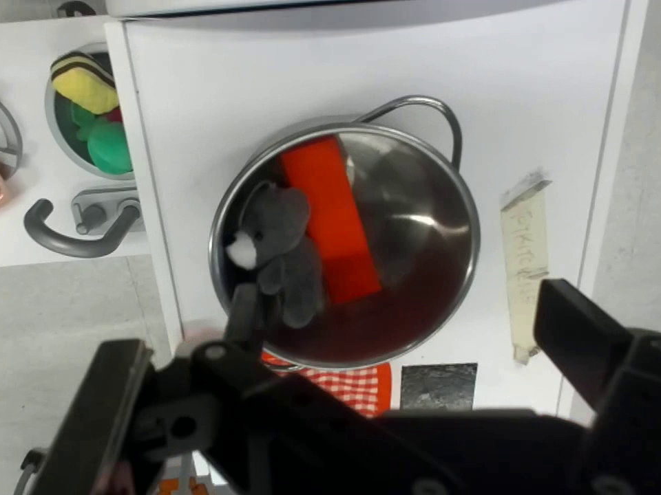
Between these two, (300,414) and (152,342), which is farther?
(152,342)

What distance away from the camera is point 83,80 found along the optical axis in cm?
56.0

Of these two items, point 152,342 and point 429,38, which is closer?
point 429,38

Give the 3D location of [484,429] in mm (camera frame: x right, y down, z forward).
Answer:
(28, 33, 93)

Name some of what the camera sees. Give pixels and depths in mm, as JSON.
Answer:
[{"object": "flat orange-red slab", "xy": [336, 221], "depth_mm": 253}, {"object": "grey bear", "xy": [301, 276], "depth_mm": 240}, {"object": "silver pot", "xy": [473, 233], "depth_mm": 223}]

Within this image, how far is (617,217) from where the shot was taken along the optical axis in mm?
1225

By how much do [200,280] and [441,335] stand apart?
14.7cm

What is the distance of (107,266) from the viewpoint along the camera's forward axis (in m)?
1.19

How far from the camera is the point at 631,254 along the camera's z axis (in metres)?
1.27

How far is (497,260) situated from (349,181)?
10.3 centimetres

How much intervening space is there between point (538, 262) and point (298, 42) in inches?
7.02

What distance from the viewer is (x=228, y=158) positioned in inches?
10.24

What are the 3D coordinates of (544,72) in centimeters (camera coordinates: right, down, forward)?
(10.5, -8.6, 25.2)

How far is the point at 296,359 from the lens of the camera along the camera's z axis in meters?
0.24

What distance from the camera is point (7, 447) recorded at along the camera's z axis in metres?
1.40

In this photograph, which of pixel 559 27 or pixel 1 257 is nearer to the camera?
pixel 559 27

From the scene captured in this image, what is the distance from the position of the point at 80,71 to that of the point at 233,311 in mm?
532

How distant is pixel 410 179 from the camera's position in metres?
0.25
